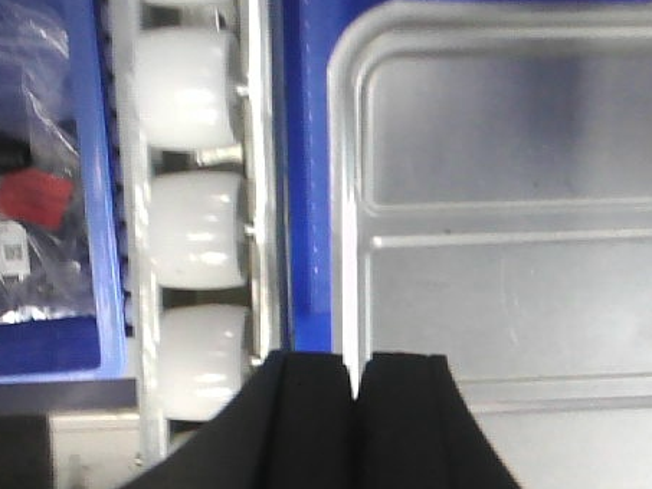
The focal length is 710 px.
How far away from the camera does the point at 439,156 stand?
168mm

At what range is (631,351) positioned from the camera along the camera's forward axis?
0.567 feet

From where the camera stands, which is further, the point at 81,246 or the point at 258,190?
the point at 81,246

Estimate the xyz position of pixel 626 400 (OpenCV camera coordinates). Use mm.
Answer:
(75, 39, 176)

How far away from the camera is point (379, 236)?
0.170m

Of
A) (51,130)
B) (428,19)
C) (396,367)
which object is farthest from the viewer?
(51,130)

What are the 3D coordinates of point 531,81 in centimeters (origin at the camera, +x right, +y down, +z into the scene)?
(4.8, -3.8, 16.4)

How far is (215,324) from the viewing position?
186 millimetres

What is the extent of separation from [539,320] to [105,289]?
445mm

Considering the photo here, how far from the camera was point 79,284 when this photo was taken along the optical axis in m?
0.700

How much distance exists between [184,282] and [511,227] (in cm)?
8.3

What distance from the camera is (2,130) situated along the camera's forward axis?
67.2cm

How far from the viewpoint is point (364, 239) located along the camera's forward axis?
0.559 feet

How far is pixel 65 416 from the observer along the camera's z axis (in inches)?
8.56

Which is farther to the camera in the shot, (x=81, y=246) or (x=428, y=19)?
(x=81, y=246)

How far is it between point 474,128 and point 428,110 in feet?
0.039

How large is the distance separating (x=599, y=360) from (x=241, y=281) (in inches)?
3.64

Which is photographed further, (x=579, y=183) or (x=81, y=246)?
(x=81, y=246)

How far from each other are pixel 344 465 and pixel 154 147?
12.4 centimetres

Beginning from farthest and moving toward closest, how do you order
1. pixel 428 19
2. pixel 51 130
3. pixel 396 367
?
pixel 51 130 > pixel 428 19 > pixel 396 367

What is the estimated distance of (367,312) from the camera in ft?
0.579

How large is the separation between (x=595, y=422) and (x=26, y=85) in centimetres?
60.7

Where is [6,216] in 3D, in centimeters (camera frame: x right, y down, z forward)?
(-30.2, -2.6, 68.0)
